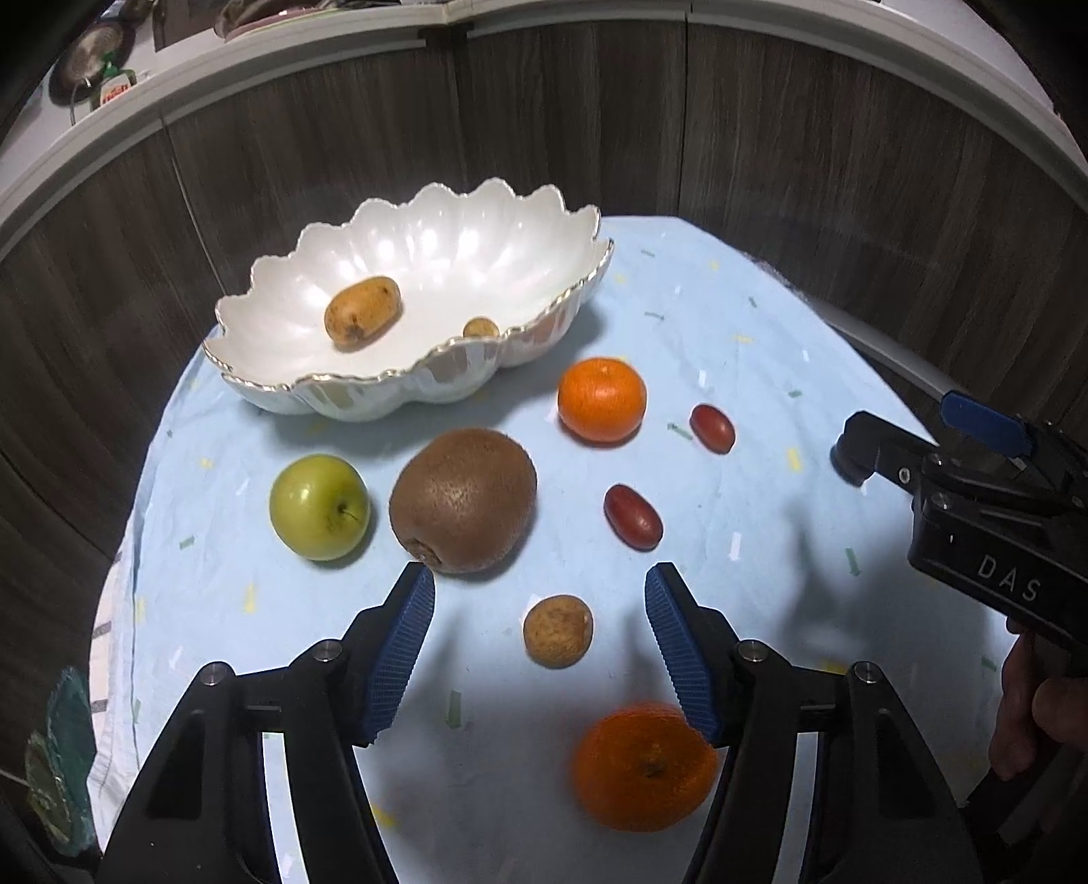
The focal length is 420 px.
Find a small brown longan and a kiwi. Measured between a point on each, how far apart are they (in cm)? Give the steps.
Small brown longan: at (559, 631), depth: about 13.6 cm
Kiwi: at (463, 500), depth: about 14.7 cm
Offset across the image: about 5.6 cm
Depth offset = 14.7 - 13.6 = 1.1 cm
Total distance = sqrt(offset across the image^2 + depth offset^2) = sqrt(5.6^2 + 1.1^2) = 5.7 cm
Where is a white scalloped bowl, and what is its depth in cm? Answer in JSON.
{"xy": [287, 332], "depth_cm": 27.1}
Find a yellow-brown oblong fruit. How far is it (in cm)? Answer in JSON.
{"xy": [363, 311], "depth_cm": 25.1}
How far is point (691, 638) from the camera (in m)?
0.08
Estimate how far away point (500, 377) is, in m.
0.25
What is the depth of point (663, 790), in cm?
8.9
